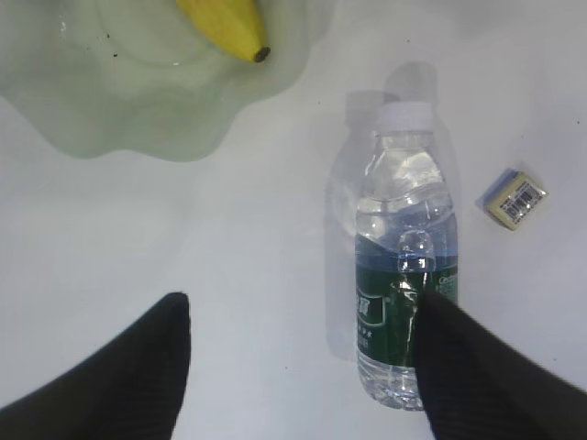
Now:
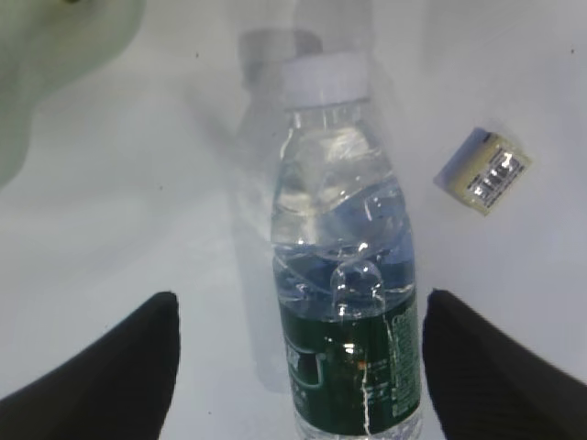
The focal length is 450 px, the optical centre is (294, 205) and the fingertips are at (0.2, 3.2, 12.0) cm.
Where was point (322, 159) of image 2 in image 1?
[398, 165]
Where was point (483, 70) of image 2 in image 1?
[513, 128]
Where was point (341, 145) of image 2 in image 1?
[412, 159]
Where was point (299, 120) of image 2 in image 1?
[385, 141]
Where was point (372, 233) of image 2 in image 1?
[429, 215]
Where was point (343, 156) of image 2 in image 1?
[412, 166]
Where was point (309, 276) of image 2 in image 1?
[382, 239]
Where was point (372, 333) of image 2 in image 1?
[425, 283]
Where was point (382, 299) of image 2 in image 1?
[433, 259]
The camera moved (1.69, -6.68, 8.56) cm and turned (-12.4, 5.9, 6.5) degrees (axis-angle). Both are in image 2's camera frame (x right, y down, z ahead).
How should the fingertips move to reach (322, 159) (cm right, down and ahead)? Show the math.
Match in image 1: (398, 165)
Lens distortion: small
With the camera's turn undone = (398, 165) rotated by (12.4, -5.9, -6.5) degrees = (343, 56)
Shift in y = 56 - 159 = -103 px
Pixels from centre = 56 - 205 = -149 px
Depth = (focal length * move down - pixels from centre * move ahead) / shift = (450 * (-6.68) - (-149) * 8.56) / (-103) = (-3006 - (-1275.44)) / (-103) = -1730.56 / (-103) = 16.8 cm
Right of the camera = (x - centre x) * depth / focal length = (322 - 294) * 16.8 / 450 = 1.0 cm
Down from the camera = (y - centre y) * depth / focal length = (159 - 205) * 16.8 / 450 = -1.7 cm
From the fingertips = (right, down, depth) - fingertips = (1.0, -1.7, 16.8) - (0.2, 3.2, 12.0) = (0.8, -4.9, 4.8) cm
Between the fingers? no
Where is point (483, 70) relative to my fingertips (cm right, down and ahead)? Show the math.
Match in image 1: (513, 128)
Lens distortion: small
With the camera's turn undone = (513, 128) rotated by (12.4, -5.9, -6.5) degrees = (455, 5)
Shift in y = 5 - 70 = -65 px
Pixels from centre = 5 - 205 = -200 px
Depth = (focal length * move down - pixels from centre * move ahead) / shift = (450 * (-6.68) - (-200) * 8.56) / (-65) = (-3006 - (-1712)) / (-65) = -1294 / (-65) = 19.9 cm
Right of the camera = (x - centre x) * depth / focal length = (483 - 294) * 19.9 / 450 = 8.4 cm
Down from the camera = (y - centre y) * depth / focal length = (70 - 205) * 19.9 / 450 = -6.0 cm
From the fingertips = (right, down, depth) - fingertips = (8.4, -6.0, 19.9) - (0.2, 3.2, 12.0) = (8.2, -9.2, 7.9) cm
Between the fingers? no
